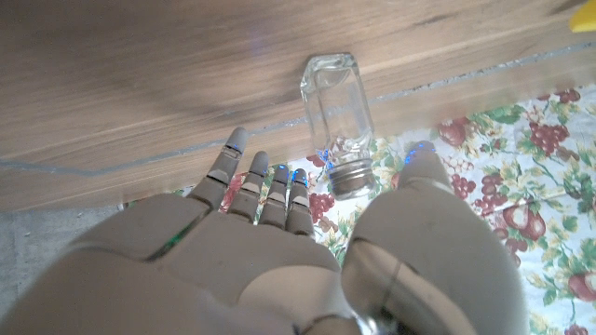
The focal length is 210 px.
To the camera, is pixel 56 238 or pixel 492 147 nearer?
pixel 56 238

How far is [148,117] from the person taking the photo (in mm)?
176

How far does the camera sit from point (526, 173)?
0.493 metres

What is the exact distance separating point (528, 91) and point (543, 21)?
0.349 meters

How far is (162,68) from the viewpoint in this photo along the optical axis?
0.420 feet

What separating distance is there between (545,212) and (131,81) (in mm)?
762

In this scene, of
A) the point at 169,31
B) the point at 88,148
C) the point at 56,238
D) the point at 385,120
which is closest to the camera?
the point at 169,31

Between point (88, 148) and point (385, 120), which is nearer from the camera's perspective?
point (88, 148)

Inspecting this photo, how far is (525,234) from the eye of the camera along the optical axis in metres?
0.474

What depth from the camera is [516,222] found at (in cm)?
47.9

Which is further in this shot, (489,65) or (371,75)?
(489,65)

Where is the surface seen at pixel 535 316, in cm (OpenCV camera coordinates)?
(50.6, 28.5, 45.3)

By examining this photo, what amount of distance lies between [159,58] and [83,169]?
229mm

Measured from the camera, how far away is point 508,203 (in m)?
0.486

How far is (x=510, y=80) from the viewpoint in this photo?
32.2 cm

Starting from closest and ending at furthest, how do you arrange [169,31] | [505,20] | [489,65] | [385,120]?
1. [169,31]
2. [505,20]
3. [489,65]
4. [385,120]

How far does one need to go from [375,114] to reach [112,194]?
51.5 centimetres

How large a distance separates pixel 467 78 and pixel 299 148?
0.270 metres

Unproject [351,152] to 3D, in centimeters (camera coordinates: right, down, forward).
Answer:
(3.5, -1.5, 14.5)

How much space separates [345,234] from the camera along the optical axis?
505mm

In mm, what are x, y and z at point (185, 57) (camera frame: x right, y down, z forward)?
(-69, -65, 124)

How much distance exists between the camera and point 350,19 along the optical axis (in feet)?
0.415

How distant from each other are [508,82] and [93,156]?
57.3cm
